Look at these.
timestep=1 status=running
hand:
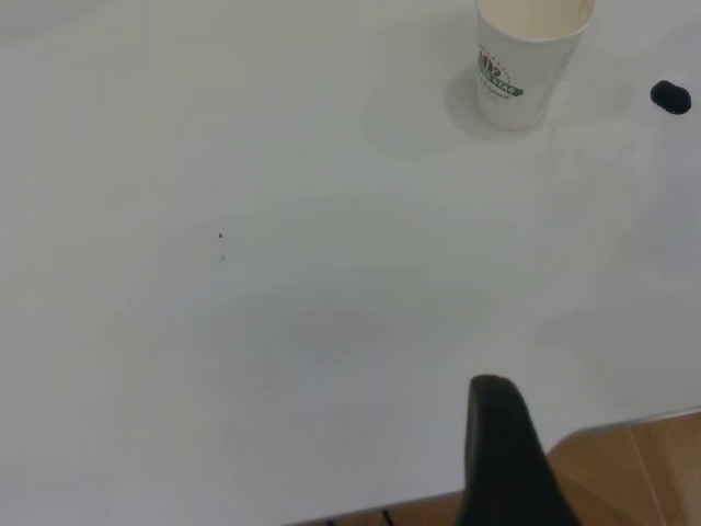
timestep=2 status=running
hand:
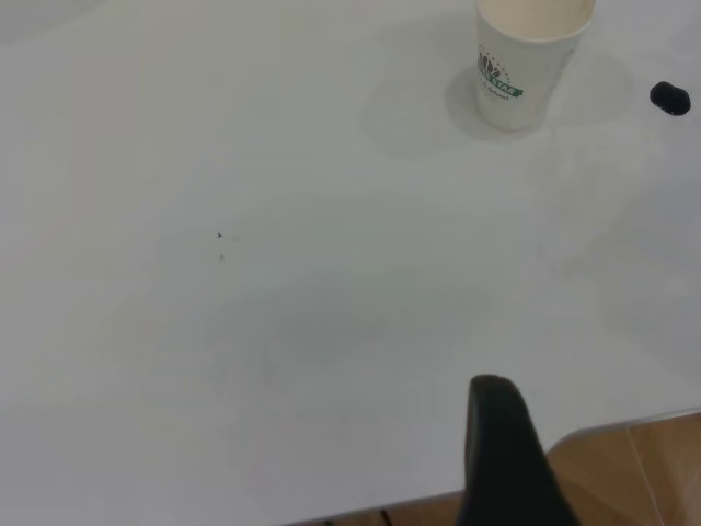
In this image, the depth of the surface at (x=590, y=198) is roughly 0.550 meters.
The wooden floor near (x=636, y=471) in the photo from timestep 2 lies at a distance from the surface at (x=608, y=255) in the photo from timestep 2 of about 0.901 meters.
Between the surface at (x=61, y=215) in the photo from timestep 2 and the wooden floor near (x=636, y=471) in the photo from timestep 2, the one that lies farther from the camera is the wooden floor near (x=636, y=471) in the photo from timestep 2.
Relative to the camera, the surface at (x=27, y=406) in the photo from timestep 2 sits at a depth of 0.499 meters.
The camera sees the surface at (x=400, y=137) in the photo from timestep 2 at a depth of 0.589 meters.
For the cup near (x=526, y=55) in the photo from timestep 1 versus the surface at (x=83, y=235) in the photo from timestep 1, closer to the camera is the cup near (x=526, y=55) in the photo from timestep 1.
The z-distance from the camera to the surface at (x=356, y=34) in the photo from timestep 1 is 0.646 meters.
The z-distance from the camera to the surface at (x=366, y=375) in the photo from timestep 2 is 0.495 meters.
